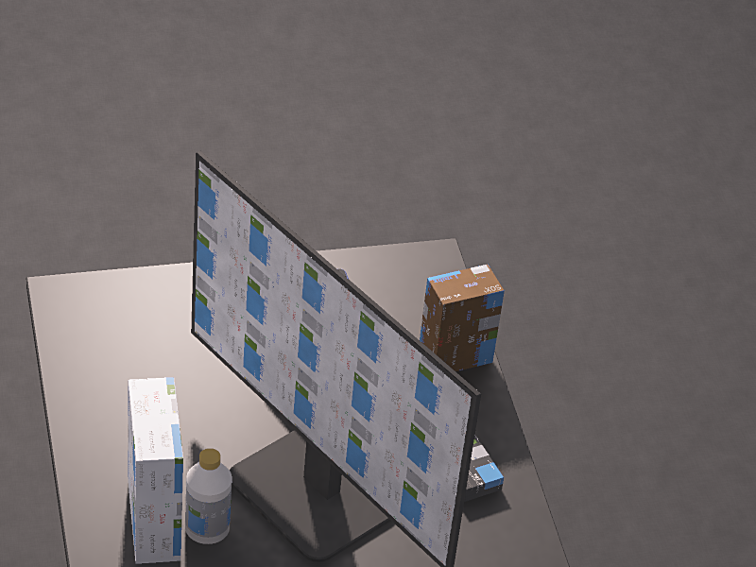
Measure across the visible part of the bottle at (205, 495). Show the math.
Physical span ~ 6.3 cm
Edge pixels: (186, 495), (231, 496)
Apparent span = sqrt((231 - 186)**2 + (496 - 495)**2) = 45 px
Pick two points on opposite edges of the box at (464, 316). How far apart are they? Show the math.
Physical span ~ 11.7 cm
Edge pixels: (423, 311), (498, 321)
Apparent span = sqrt((498 - 423)**2 + (321 - 311)**2) = 76 px
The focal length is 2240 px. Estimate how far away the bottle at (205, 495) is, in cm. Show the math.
Distance = focal length * physical span / apparent span = 2240 * 6.3 / 45 = 313.6 cm
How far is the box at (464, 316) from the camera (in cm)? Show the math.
Distance = focal length * physical span / apparent span = 2240 * 11.7 / 76 = 344.8 cm
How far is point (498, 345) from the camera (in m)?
4.624
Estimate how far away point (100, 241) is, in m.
4.757
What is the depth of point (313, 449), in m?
3.270
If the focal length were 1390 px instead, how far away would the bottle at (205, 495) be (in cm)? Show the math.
Distance = focal length * physical span / apparent span = 1390 * 6.3 / 45 = 194.6 cm
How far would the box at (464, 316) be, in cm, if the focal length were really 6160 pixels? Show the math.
Distance = focal length * physical span / apparent span = 6160 * 11.7 / 76 = 948.3 cm
